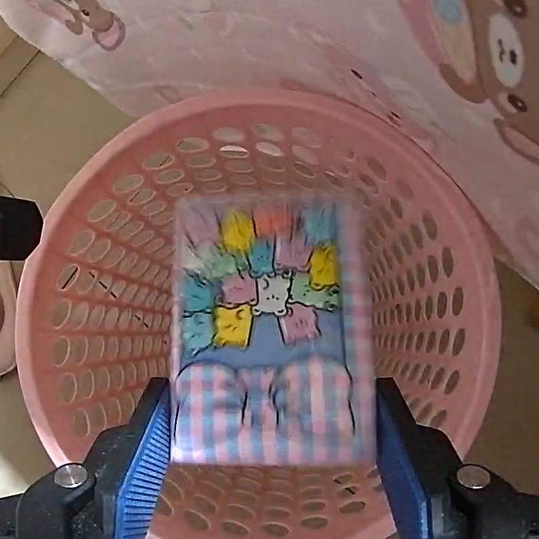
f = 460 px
(1) If someone blew on the pink perforated basket at pixel [93, 298] from the side facing away from the middle of the photo, which way would it drift in the image, right or left?
Solution: right
(2) Scanning the photo from its left edge to its right, does the centre come before or after the pink perforated basket at pixel [93, 298]?
Solution: after
